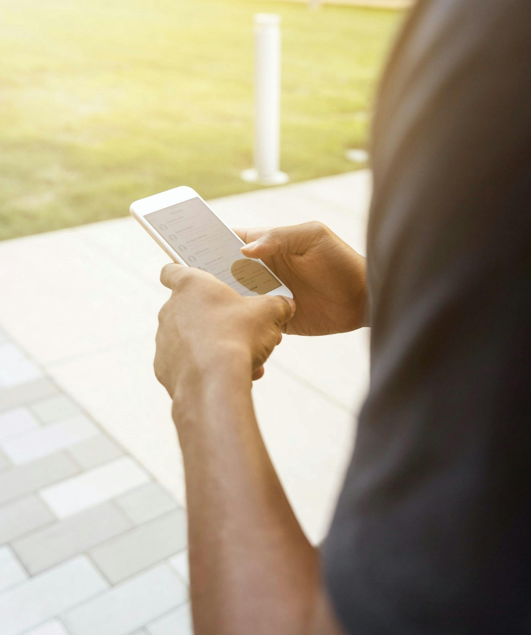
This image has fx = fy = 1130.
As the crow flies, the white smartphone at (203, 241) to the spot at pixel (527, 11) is 395 millimeters.
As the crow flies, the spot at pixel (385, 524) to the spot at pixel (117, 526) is 683 millimeters.
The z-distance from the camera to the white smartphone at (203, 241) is 815 millimeters.
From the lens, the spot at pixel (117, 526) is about 1120 millimeters away.
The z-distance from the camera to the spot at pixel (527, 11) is 455 millimeters.
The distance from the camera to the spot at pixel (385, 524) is 478 millimeters.
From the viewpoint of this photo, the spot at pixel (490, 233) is 458 millimeters away.
